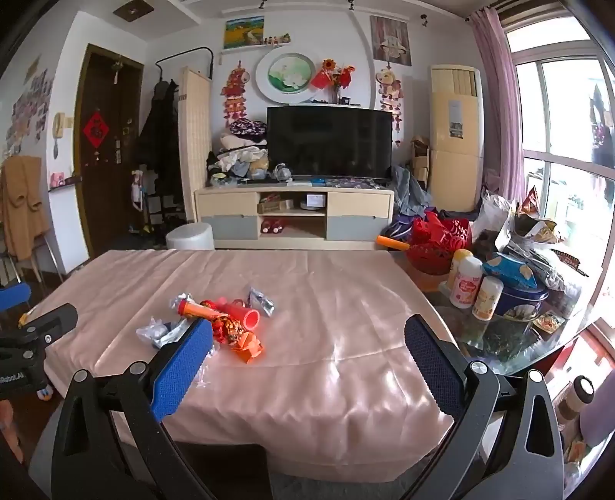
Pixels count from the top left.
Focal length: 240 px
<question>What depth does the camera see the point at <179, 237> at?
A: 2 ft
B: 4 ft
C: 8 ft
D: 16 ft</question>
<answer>B</answer>
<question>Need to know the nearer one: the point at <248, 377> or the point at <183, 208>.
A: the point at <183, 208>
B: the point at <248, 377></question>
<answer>B</answer>
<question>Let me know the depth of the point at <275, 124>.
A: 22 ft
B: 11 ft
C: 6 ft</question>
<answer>C</answer>
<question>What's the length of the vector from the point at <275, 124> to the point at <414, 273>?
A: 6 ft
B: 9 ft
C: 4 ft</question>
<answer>A</answer>
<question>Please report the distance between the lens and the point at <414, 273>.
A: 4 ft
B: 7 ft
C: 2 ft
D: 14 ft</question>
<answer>C</answer>
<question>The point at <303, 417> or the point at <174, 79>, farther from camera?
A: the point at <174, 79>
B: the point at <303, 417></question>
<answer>A</answer>
